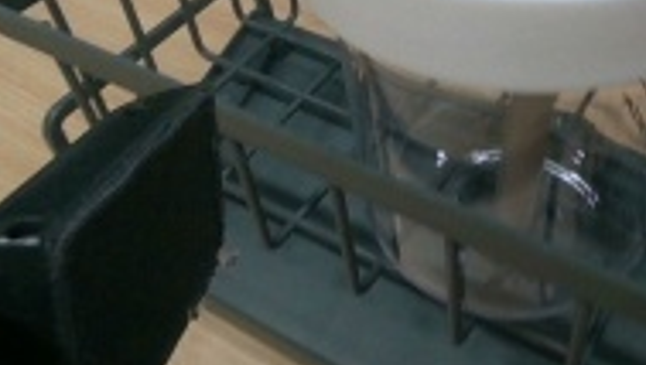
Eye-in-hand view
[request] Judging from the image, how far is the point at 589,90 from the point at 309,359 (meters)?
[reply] The vector from the point at 589,90 to the point at 309,359 has a length of 0.137 meters.
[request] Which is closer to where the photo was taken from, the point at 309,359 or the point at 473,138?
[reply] From the camera's viewpoint, the closer of the point at 309,359 and the point at 473,138 is the point at 473,138.
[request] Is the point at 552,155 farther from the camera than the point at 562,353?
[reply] Nope.
